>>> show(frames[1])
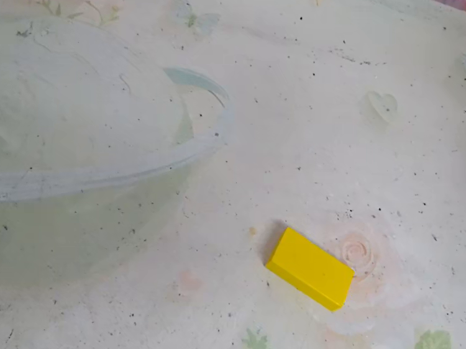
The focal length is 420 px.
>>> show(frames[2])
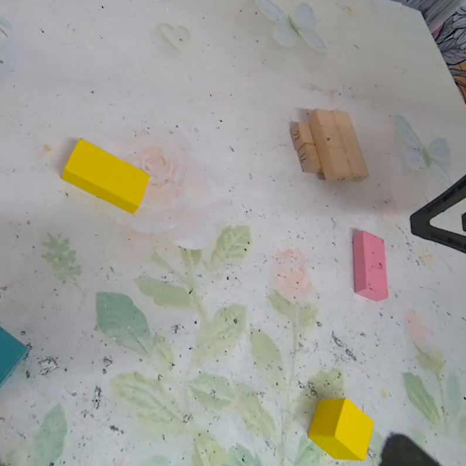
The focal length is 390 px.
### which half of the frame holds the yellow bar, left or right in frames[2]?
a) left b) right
a

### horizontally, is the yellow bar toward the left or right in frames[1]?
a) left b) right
b

